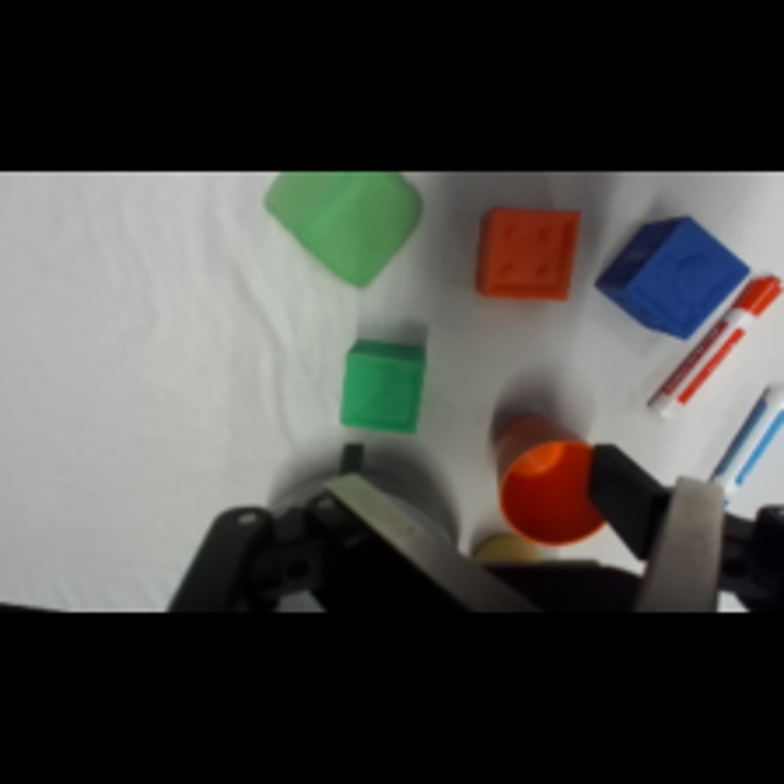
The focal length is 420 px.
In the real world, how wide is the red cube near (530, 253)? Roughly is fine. Approx. 2 inches.
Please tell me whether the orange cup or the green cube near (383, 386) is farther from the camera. The orange cup.
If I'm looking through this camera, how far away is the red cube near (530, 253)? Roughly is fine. Approx. 11 inches.
